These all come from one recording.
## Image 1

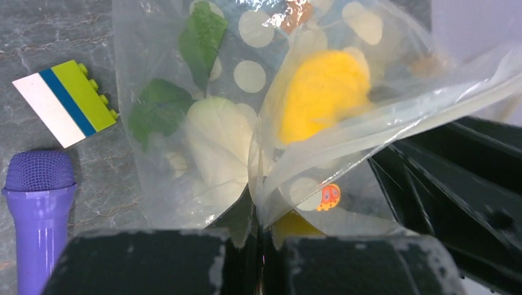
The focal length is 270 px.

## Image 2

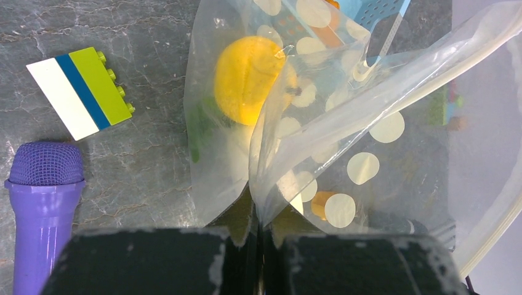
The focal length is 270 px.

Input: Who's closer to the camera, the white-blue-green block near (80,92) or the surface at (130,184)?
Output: white-blue-green block near (80,92)
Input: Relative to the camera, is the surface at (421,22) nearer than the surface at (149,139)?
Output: No
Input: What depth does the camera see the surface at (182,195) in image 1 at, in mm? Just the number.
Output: 312
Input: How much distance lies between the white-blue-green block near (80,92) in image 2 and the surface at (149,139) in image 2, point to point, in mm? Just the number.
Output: 75
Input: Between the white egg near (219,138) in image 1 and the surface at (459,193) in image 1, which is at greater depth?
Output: white egg near (219,138) in image 1
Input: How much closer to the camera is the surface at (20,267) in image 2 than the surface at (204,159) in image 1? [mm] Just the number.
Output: 111
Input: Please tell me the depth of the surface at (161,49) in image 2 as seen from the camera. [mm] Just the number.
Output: 275
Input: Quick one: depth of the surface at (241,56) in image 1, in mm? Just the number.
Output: 318
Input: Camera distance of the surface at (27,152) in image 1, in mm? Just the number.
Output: 220
